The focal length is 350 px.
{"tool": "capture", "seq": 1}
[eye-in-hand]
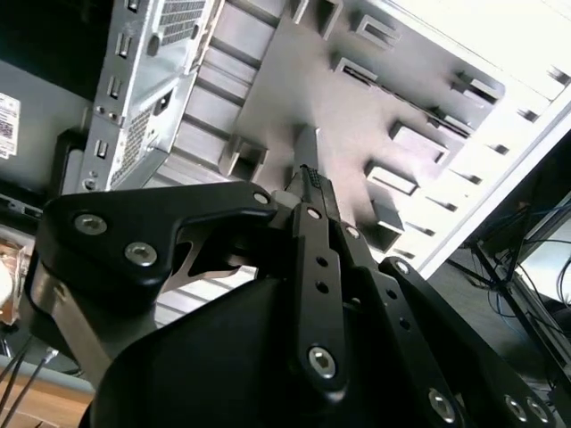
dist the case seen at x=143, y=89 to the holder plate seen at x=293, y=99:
17.3 cm
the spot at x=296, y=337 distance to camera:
6.8 cm
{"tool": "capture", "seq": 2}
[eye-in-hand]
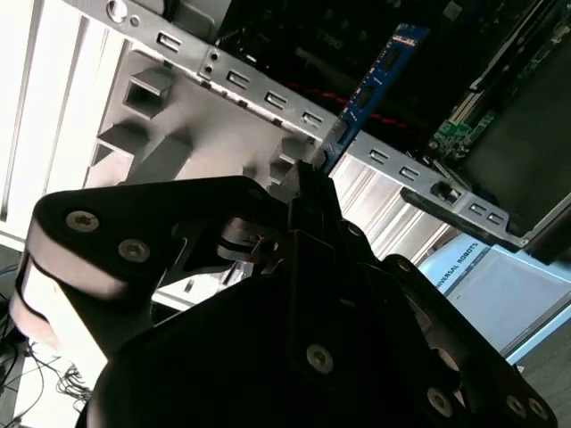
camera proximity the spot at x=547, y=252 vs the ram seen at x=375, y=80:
the ram seen at x=375, y=80
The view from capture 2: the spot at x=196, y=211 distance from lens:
9.7 cm
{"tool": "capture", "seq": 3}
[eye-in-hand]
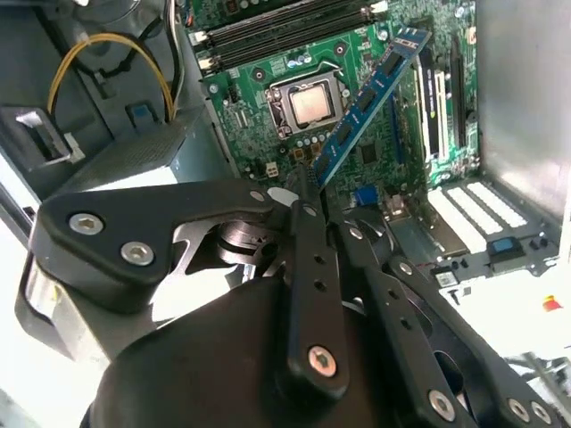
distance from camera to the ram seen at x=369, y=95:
15.8 cm
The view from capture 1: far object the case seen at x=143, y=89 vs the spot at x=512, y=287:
the spot at x=512, y=287
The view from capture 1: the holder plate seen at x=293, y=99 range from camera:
34.2 cm
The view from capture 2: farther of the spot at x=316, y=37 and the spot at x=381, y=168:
the spot at x=316, y=37
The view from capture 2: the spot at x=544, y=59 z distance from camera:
31.8 cm
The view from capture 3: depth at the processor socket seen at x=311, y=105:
32.8 cm
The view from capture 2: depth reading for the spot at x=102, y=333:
6.8 cm
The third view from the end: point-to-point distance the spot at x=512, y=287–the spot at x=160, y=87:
123.7 cm
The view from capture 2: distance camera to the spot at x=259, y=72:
18.1 cm
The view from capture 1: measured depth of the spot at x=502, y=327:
164.9 cm
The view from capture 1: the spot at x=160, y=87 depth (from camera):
22.9 cm
